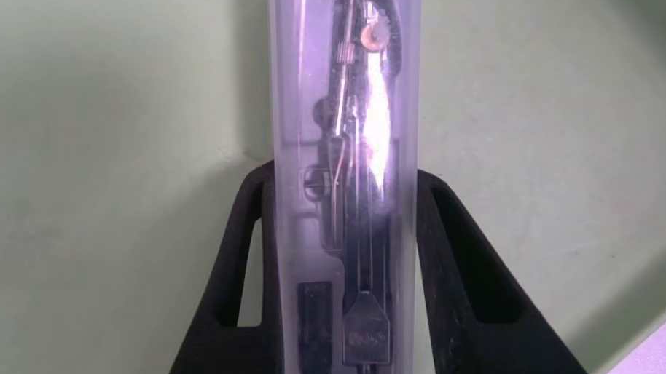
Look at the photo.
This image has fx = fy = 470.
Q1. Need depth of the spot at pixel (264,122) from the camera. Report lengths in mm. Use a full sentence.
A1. The spot at pixel (264,122) appears at a camera distance of 129 mm.

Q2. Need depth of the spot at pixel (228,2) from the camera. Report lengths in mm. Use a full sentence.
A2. The spot at pixel (228,2) appears at a camera distance of 125 mm.

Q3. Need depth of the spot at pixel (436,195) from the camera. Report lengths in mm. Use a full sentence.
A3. The spot at pixel (436,195) appears at a camera distance of 106 mm.

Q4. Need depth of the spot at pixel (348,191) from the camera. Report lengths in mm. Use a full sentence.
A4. The spot at pixel (348,191) appears at a camera distance of 112 mm.

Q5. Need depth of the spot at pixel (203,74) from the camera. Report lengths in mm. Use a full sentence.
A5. The spot at pixel (203,74) appears at a camera distance of 126 mm.

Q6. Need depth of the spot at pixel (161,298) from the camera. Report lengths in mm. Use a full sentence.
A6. The spot at pixel (161,298) appears at a camera distance of 133 mm.

